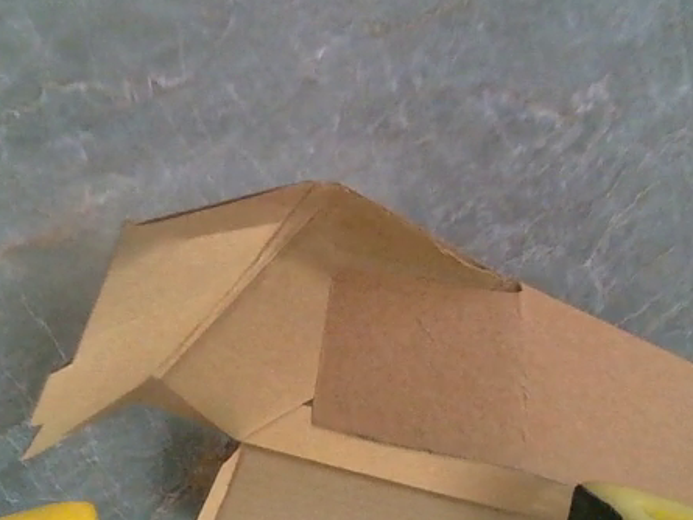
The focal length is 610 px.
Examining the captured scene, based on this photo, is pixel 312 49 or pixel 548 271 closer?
pixel 312 49

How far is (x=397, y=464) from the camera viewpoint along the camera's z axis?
0.819 ft

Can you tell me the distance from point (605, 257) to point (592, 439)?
0.698 ft

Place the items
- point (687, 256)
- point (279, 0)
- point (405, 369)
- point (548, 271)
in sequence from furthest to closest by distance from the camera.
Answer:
point (687, 256)
point (548, 271)
point (279, 0)
point (405, 369)

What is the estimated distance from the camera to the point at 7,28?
196 mm

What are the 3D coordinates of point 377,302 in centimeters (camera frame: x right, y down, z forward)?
(0.6, 0.8, 12.0)

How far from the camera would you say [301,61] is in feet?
0.794

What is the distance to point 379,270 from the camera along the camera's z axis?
124 millimetres

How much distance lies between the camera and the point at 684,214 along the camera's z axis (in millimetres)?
341

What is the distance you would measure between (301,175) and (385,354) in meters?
0.140

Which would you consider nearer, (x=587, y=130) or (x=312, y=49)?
(x=312, y=49)

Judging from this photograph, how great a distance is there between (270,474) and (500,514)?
0.382ft

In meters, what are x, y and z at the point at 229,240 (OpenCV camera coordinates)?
(-0.022, -0.004, 0.114)

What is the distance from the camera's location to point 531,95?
29.4 cm

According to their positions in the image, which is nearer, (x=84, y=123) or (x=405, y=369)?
(x=405, y=369)

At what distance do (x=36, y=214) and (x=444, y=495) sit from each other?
0.656ft

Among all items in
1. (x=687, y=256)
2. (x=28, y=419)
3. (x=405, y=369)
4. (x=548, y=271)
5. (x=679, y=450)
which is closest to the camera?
(x=405, y=369)

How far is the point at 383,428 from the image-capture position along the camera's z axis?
0.346 feet

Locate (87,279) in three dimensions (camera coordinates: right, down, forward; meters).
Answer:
(-0.088, 0.007, 0.206)

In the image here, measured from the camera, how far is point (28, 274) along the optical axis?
0.198 m

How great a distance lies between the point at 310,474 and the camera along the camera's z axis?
0.785ft

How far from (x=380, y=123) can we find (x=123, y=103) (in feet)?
0.335

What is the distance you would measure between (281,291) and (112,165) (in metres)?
0.107
